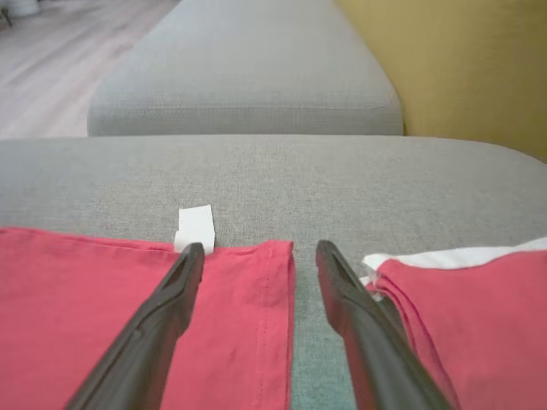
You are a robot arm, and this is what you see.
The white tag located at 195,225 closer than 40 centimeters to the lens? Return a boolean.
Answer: true
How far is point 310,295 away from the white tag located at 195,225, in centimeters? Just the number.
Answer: 9.6
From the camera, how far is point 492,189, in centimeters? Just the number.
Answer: 27.1
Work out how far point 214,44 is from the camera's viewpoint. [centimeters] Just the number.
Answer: 55.7
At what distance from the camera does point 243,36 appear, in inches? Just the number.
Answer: 23.2
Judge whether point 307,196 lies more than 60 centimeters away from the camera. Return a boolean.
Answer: false
